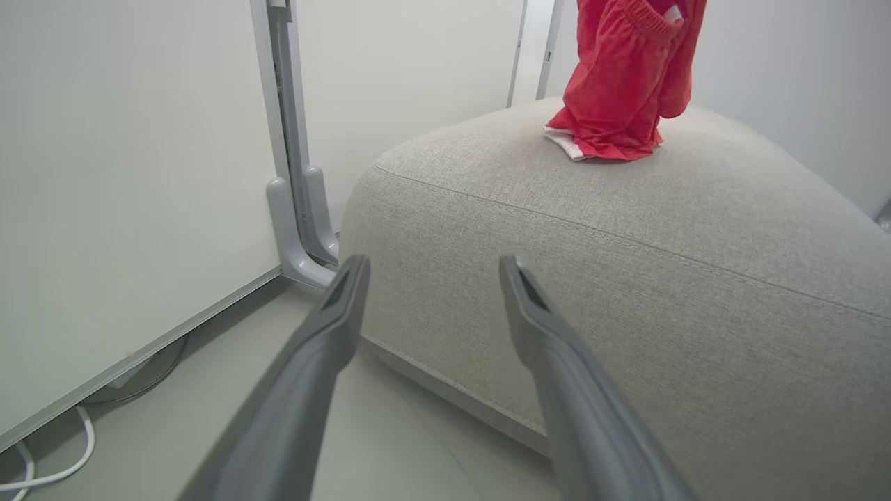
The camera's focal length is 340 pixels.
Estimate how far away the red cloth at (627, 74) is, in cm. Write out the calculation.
Physical size ≈ 10.3 cm
Edge pixels: (577, 66), (690, 85)
Size in pixels = √((690 - 577)² + (85 - 66)²) = 115 px
Distance from the camera = focal length · physical size / size in pixels = 340 · 10.3 / 115 = 30.5 cm
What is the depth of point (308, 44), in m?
0.529
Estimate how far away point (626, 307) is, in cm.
25.5
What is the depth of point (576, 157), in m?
0.331
